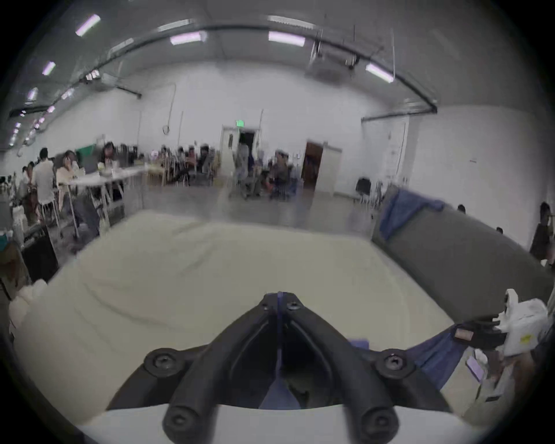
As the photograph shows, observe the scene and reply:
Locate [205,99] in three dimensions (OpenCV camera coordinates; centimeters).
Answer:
(-308.8, -523.5, 525.9)

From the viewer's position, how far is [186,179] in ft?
14.102

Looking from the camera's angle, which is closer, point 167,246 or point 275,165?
point 167,246

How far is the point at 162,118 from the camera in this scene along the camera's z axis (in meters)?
5.239

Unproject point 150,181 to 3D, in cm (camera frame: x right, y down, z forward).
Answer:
(-389.0, -124.0, 394.2)

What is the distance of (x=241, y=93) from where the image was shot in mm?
5363

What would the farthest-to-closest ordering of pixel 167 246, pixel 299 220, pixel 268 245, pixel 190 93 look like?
pixel 190 93 → pixel 299 220 → pixel 268 245 → pixel 167 246

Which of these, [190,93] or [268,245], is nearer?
[268,245]

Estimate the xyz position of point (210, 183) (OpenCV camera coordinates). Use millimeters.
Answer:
(-2039, -1186, 4662)

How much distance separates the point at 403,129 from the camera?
5347 mm

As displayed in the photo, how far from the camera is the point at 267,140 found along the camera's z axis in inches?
246.13

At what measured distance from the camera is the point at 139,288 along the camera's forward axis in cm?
46.1

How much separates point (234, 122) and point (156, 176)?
3.741 m

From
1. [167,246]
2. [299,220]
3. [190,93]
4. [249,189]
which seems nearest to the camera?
[167,246]

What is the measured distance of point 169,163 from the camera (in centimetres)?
413.1

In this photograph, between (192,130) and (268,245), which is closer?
(268,245)

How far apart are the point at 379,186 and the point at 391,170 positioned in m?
3.395

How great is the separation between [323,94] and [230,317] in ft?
26.544

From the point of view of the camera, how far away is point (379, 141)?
21.205ft

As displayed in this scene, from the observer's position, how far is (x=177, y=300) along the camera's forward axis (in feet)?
1.586

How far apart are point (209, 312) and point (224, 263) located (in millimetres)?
290

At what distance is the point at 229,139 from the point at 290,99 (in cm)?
307.4

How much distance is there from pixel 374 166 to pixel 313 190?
3.461 meters
